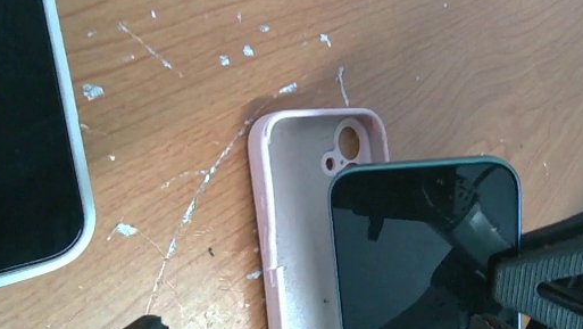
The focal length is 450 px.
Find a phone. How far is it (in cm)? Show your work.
Position in the image: (419, 227)
Endpoints: (341, 313), (495, 303)
Size in the image = √((495 − 341)² + (313 − 303)²) = 154 px
Physical size ≈ 6.0 cm
Depth = focal length × physical size ÷ size in the image = 450 × 6.0 ÷ 154 = 17.5 cm
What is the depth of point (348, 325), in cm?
17.9
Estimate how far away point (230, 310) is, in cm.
17.5
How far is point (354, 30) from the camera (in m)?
0.225
